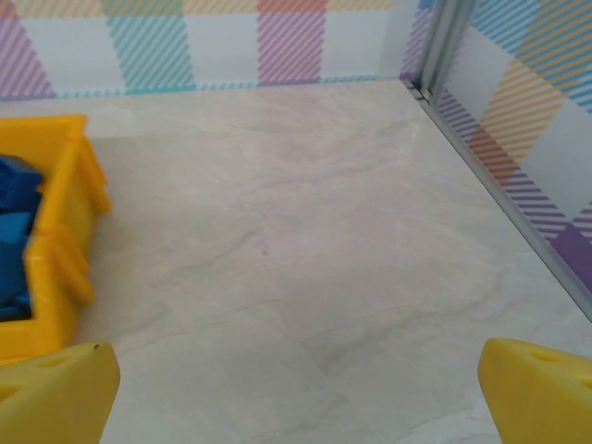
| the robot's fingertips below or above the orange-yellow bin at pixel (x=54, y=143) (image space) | below |
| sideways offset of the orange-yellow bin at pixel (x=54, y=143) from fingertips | left by 19.2cm |
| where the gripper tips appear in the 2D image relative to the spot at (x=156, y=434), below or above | above |
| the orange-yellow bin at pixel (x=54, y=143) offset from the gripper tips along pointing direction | 21.7cm |
